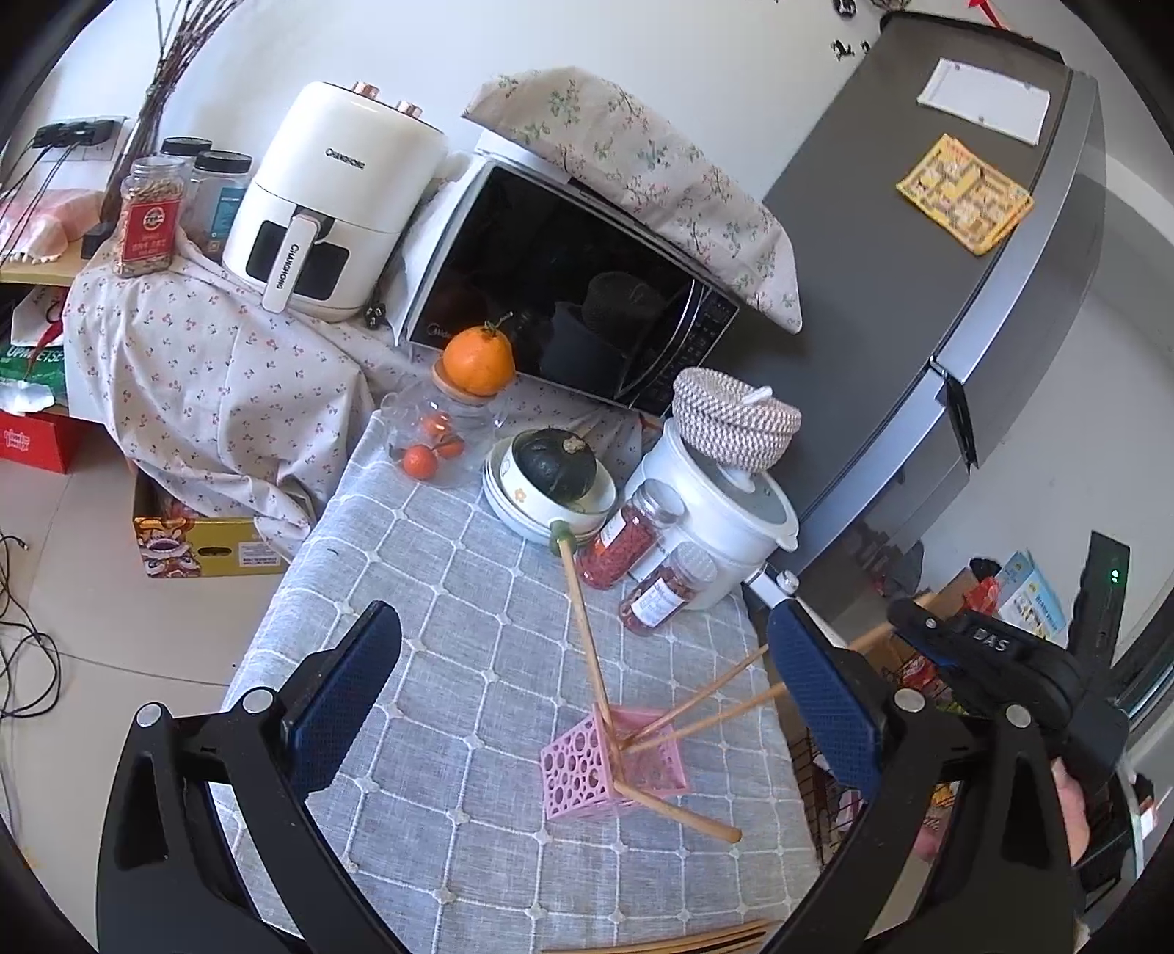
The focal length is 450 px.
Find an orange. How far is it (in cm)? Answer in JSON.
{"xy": [478, 360], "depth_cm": 45.7}
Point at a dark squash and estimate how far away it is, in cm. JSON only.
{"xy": [555, 470], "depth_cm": 53.7}
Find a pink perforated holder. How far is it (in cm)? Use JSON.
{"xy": [613, 764], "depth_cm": 26.8}
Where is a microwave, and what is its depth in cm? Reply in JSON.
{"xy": [566, 323], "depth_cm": 58.6}
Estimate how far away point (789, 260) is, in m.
0.594
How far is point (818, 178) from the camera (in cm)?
72.7
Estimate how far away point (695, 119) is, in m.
0.688
